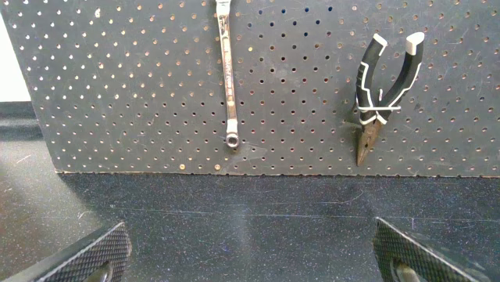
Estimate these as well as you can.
For the fingers to line up with the black perforated pegboard at pixel column 118, row 87, the hand should shift 7.3 inches left.
Measured against the claw, the chrome wrench at pixel column 227, row 71 lies left.
In the tool frame, the chrome wrench at pixel column 227, row 71's up/down displacement from the approach line is 0.5 inches up.
